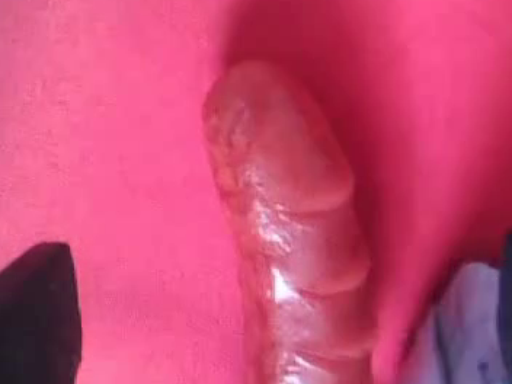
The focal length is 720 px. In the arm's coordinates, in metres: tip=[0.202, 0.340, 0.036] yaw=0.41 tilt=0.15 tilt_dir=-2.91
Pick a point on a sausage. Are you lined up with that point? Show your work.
Sausage: at (287, 264)
Going straight down, the gripper lands at: (297, 237)
Error right in the image ~ -0.001 m
Error up in the image ~ -0.006 m
Image right, in the arm's axes = (cos(yaw), sin(yaw)) = (cos(0.41), sin(0.41)) = (0.917, 0.399)
Image up, in the arm's axes = (-sin(yaw), cos(yaw)) = (-0.399, 0.917)
Move = error right * image right + error up * image up = -0.001 * (0.917, 0.399) + (-0.006) * (-0.399, 0.917) = (0.001, -0.006) m
New position = tip + move = (0.202, 0.340) + (0.001, -0.006) = (0.203, 0.334) m
Length of the move = sqrt(0.001**2 + (-0.006)**2) = 0.006 m
Lined up (within 0.02 m)? 0.006 < 0.02, so yes
